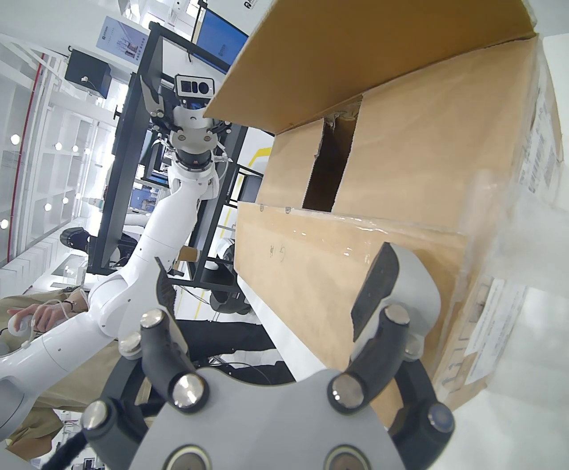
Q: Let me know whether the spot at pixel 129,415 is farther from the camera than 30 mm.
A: yes
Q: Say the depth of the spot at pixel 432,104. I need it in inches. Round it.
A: 5 in
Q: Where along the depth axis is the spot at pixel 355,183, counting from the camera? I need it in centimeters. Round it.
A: 18 cm
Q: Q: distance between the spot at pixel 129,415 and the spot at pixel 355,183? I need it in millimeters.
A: 193 mm
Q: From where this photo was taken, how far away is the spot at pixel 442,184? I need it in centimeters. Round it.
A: 12 cm
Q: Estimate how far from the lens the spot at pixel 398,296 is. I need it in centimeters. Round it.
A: 8 cm
